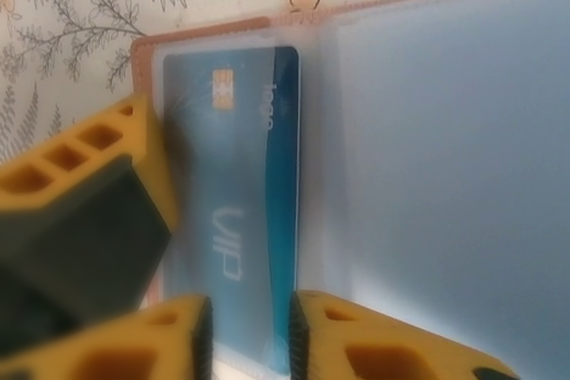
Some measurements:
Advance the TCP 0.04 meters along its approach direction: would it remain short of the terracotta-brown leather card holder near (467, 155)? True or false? false
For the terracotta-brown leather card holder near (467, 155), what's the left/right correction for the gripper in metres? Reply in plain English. The lateral move that lines the hand up with the terracotta-brown leather card holder near (467, 155) is 0.048 meters right.
